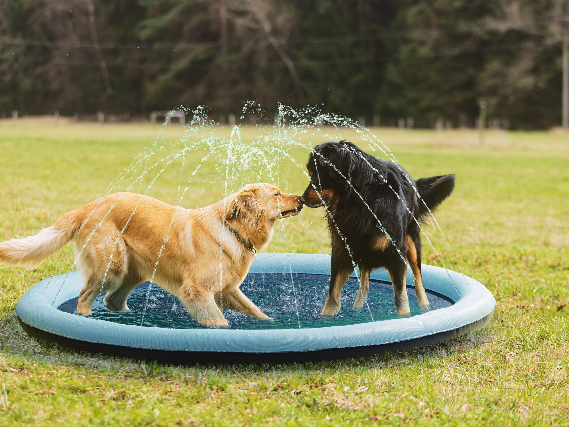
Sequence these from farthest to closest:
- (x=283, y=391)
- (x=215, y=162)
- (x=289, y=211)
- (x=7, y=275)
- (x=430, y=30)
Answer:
(x=430, y=30)
(x=215, y=162)
(x=7, y=275)
(x=289, y=211)
(x=283, y=391)

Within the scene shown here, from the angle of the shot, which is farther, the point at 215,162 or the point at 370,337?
the point at 215,162

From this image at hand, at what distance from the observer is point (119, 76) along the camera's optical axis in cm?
5607

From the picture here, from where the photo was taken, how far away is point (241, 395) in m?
3.79

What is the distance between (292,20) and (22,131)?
94.1 feet

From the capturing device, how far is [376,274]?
6.83 m

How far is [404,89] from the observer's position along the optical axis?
51260mm

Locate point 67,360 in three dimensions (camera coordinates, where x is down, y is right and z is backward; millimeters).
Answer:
(1055, -1564, -4258)

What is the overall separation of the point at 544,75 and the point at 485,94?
473 cm

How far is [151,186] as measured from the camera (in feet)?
48.9

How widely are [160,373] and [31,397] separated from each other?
32.5 inches

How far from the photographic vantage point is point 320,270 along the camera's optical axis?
690 cm

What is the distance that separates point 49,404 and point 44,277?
10.8ft

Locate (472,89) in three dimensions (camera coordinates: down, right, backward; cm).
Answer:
(-1056, 1593, -5056)

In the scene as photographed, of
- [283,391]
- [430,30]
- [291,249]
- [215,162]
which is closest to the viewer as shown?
[283,391]

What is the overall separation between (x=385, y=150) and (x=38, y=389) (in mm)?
22358

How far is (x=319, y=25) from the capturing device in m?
52.5

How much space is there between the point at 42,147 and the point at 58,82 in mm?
38291

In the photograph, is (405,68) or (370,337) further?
(405,68)

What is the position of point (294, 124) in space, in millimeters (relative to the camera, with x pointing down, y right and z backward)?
(-888, 102, -5954)

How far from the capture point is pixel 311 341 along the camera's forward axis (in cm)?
405

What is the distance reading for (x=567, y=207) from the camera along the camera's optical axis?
14121mm

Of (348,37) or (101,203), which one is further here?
(348,37)
